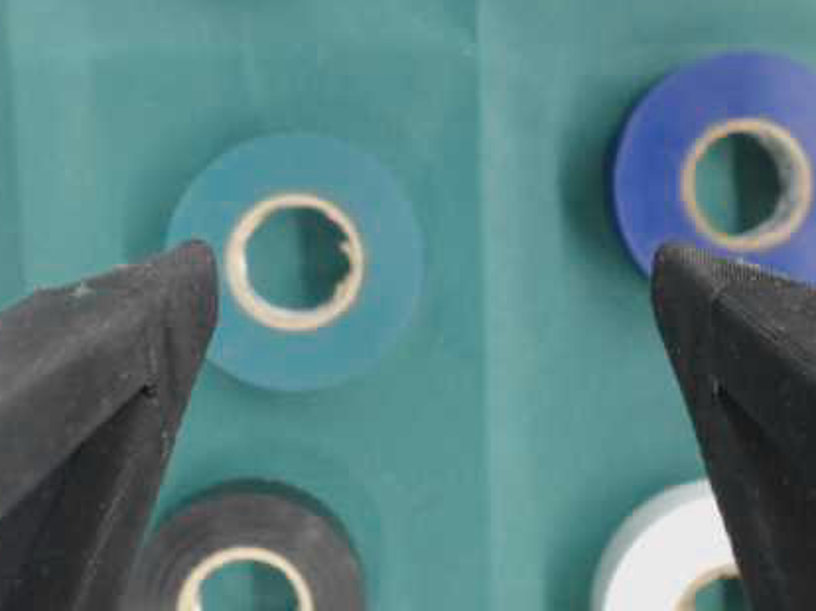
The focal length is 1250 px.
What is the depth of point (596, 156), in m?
0.373
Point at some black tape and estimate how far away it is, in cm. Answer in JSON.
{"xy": [278, 519], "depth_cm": 35.0}
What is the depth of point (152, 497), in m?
0.146
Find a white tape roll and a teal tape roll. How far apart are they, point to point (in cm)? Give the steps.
White tape roll: pixel (669, 548), depth ~ 35.6 cm
Teal tape roll: pixel (278, 349), depth ~ 35.1 cm
Gap in the image plane ~ 12.4 cm
Depth gap = 35.6 - 35.1 = 0.5 cm
Straight-line distance = sqrt(gap in the image plane**2 + depth gap**2) = sqrt(12.4**2 + 0.5**2) = 12.4 cm
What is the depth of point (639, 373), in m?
0.375
